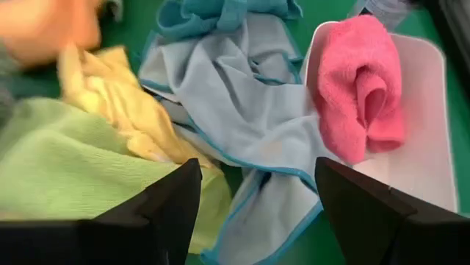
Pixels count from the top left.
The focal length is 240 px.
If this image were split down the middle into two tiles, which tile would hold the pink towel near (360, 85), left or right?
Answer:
Right.
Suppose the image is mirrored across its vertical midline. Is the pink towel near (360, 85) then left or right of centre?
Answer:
Left.
